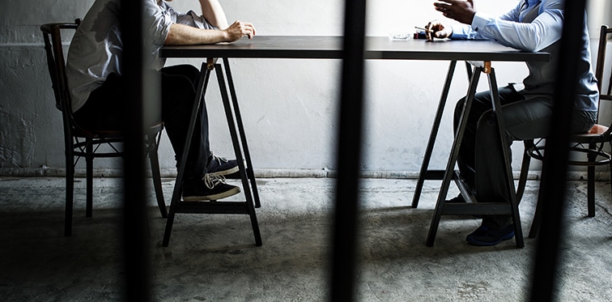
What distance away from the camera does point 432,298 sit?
2353 mm

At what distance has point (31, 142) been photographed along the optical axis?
3912 mm

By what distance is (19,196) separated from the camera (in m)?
3.55

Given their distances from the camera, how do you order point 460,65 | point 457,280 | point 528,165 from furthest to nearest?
1. point 460,65
2. point 528,165
3. point 457,280

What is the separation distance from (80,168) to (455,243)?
223cm

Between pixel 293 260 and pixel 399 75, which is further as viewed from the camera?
pixel 399 75

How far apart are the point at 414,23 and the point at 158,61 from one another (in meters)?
1.59

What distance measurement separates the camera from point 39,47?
3.80 m

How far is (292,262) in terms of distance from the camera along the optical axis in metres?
2.68

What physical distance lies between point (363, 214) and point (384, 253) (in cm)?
52

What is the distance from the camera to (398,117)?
12.9 ft

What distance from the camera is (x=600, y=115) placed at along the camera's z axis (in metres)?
3.86

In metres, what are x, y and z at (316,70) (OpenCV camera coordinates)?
(0.06, -0.46, 3.88)

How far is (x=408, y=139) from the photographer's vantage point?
13.0ft

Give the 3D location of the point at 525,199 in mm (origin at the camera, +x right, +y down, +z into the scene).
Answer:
(1164, 257, 3579)

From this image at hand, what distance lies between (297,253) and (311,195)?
87 cm

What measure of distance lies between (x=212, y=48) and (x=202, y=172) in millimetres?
735

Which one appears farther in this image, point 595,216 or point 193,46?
point 595,216

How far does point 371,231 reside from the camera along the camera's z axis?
305cm

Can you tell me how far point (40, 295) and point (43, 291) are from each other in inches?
1.6

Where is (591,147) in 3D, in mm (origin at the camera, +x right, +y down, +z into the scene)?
(1309, -15, 3101)

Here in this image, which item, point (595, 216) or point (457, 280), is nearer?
point (457, 280)

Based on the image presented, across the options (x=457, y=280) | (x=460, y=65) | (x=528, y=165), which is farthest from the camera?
(x=460, y=65)
